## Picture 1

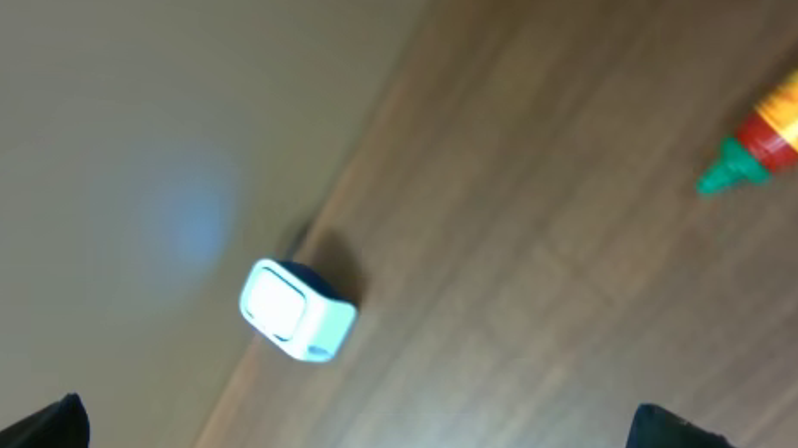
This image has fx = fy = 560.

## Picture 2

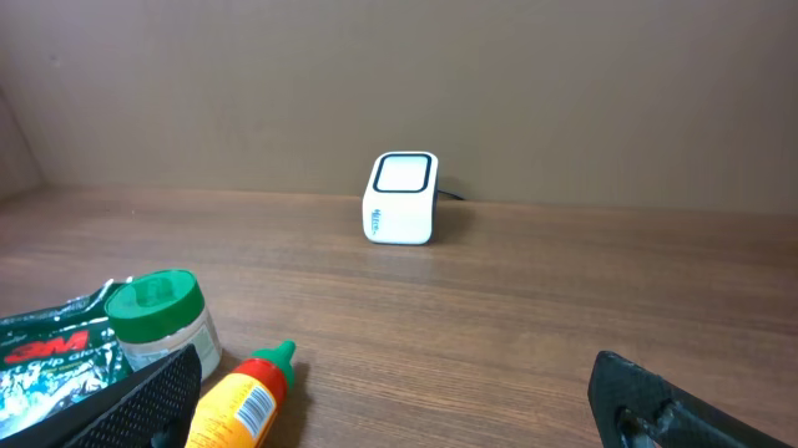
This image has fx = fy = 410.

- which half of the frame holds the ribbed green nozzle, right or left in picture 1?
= right
